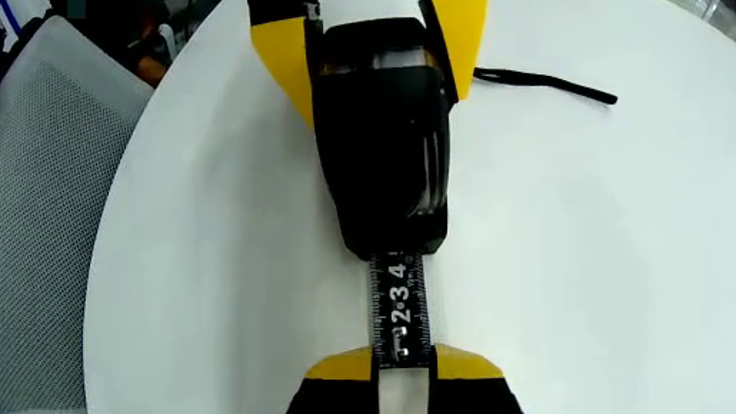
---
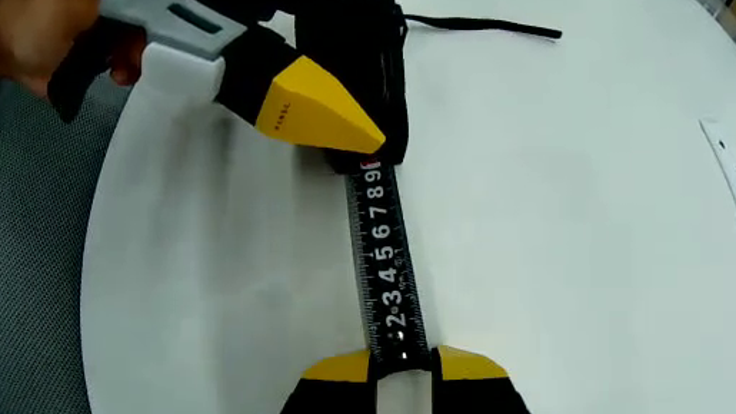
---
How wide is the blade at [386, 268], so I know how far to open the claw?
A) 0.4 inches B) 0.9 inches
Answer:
B
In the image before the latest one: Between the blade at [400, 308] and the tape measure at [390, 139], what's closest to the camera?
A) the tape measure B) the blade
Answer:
A
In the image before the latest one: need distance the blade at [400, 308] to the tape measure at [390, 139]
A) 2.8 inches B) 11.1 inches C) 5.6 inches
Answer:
A
